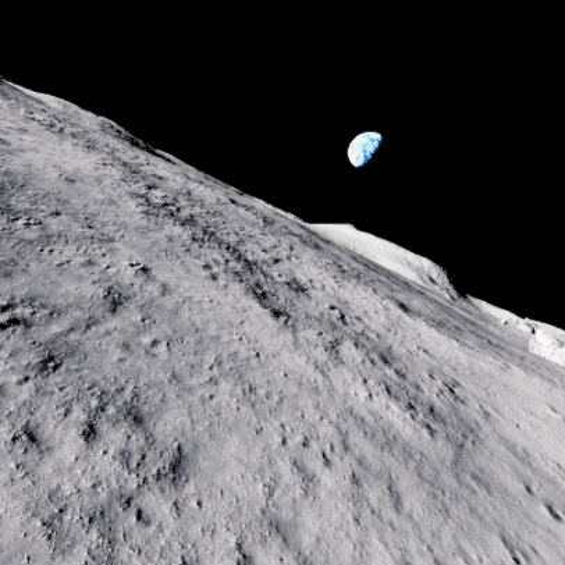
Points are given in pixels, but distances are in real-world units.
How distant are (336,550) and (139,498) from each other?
411cm

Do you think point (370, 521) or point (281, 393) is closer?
point (370, 521)

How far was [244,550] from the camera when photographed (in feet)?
27.0

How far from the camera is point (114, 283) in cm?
1695

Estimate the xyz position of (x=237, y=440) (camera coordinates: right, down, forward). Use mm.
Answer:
(-1081, 4003, 11172)

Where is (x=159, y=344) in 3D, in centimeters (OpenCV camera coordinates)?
(-368, 196, 1411)

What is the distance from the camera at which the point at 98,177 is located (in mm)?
33615

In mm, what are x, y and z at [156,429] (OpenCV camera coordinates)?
(-2828, 3413, 10457)

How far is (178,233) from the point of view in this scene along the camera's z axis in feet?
92.8

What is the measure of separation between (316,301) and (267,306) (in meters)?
5.87

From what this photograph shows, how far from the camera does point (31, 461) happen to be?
8433mm

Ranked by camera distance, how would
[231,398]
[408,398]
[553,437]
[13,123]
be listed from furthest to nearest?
[13,123] → [553,437] → [408,398] → [231,398]

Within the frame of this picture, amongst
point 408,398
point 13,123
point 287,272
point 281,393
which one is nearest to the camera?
point 281,393

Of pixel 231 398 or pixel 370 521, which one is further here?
pixel 231 398

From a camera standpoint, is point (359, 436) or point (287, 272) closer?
point (359, 436)

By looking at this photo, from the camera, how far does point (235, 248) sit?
31.6 m

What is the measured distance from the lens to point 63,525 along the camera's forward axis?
24.6 ft

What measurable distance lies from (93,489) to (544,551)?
11.7 m

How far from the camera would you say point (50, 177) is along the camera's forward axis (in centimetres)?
2717

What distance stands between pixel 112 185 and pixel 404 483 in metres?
28.5

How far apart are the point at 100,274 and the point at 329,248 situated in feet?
175

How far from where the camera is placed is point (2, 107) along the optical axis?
49.9 meters

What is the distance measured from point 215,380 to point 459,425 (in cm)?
1039
